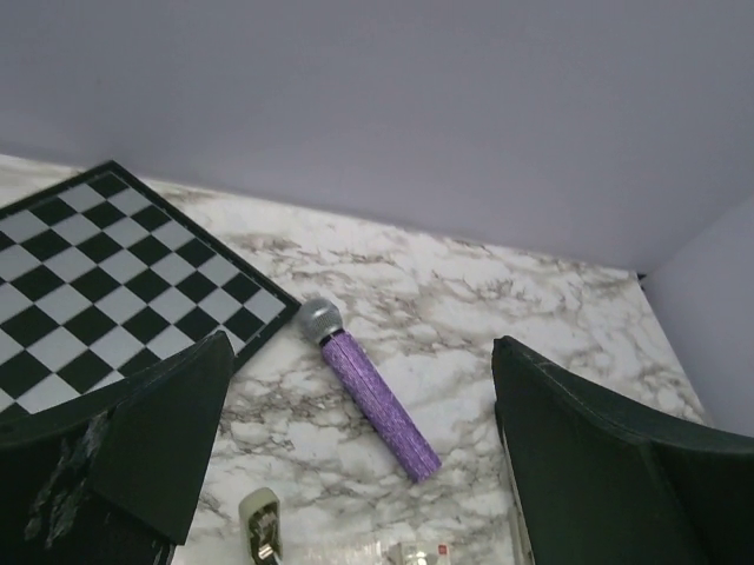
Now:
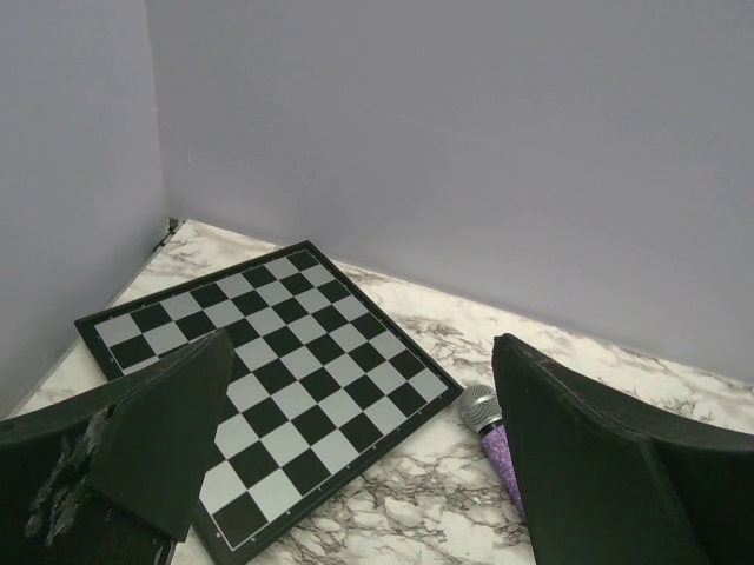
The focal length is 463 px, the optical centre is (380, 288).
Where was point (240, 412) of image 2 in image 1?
[54, 372]
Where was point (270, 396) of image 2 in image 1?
[88, 347]
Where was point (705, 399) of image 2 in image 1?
[520, 277]
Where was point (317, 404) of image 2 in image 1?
[145, 346]
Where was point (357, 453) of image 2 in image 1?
hidden
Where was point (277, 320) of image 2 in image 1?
[85, 261]
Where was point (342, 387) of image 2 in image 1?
[172, 324]
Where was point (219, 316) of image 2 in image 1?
[8, 266]
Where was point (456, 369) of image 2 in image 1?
[295, 283]
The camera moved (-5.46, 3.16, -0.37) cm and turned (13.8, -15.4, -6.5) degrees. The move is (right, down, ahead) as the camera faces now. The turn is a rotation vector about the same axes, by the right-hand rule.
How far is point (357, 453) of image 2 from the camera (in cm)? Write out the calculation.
Same point in image 1: hidden, so can't triangulate
Estimated depth ~ 46.4 cm
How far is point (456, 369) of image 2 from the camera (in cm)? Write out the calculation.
Same point in image 1: (295, 283)
Lens distortion: small
Without the rotation = (295, 283) rotated by (-13.8, 15.4, 6.5) degrees = (415, 394)
Parallax in x = 415 - 456 = -41 px
Pixels from centre = 415 - 380 = 35 px
Depth = (focal length * move right - pixels from centre * move ahead) / parallax = (463 * (-5.46) - 35 * (-0.37)) / (-41) = (-2527.98 - (-12.95)) / (-41) = -2515.03 / (-41) = 61.3 cm
